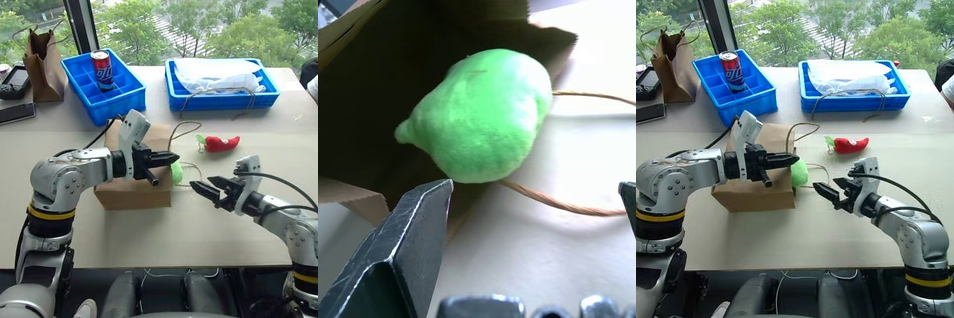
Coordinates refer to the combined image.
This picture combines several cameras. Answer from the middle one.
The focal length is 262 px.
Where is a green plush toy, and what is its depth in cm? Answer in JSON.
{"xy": [477, 116], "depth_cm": 13.5}
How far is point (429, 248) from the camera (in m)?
0.074
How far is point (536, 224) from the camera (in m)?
0.152
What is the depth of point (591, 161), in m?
0.164
